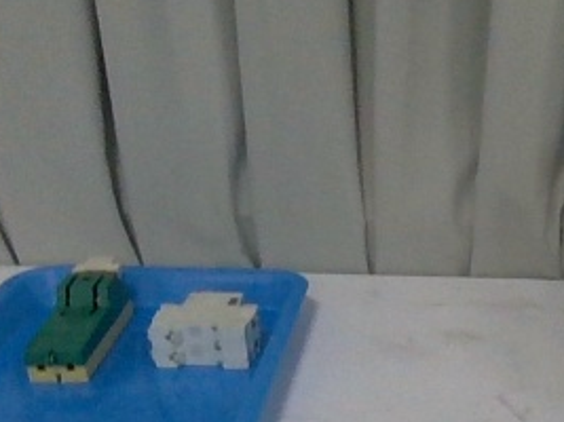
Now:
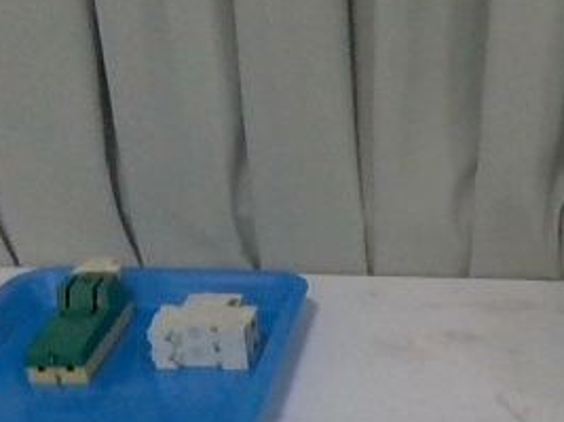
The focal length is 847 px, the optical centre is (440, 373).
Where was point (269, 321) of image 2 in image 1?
[269, 320]
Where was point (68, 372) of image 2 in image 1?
[68, 371]
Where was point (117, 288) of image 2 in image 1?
[117, 286]
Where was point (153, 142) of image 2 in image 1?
[153, 140]
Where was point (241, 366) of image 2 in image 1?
[242, 364]
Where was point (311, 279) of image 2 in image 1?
[312, 278]
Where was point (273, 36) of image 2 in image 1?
[274, 35]
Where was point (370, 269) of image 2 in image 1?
[371, 267]
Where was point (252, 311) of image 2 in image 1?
[253, 310]
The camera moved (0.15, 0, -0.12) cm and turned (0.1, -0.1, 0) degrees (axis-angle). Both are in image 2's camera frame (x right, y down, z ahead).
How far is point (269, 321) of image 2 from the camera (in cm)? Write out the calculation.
In image 1: (269, 320)
Lens distortion: small
Corrected for the turn = (269, 320) rotated by (-0.1, 0.1, 0) degrees = (271, 322)
Parallax in x = 271 - 269 = 2 px, too small to triangulate
Depth by eye ~ 71.3 cm
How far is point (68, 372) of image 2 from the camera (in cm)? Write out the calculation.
In image 1: (68, 371)
Lens distortion: small
Corrected for the turn = (68, 371) rotated by (-0.1, 0.1, 0) degrees = (70, 372)
Parallax in x = 70 - 68 = 2 px, too small to triangulate
Depth by eye ~ 62.6 cm
